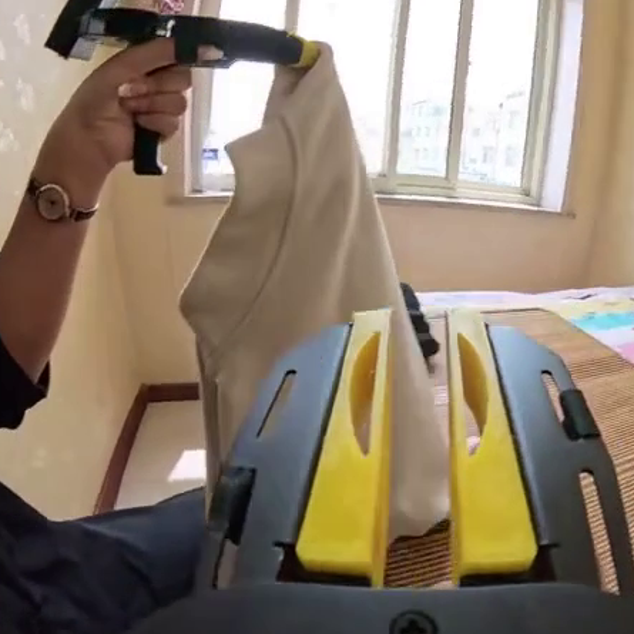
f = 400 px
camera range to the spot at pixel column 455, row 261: 5.7 feet
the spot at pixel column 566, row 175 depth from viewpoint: 5.4 feet
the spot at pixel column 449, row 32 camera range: 5.1 feet
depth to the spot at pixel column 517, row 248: 5.7 feet
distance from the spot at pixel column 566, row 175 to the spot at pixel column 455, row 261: 2.5 feet
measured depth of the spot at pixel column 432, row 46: 5.1 feet
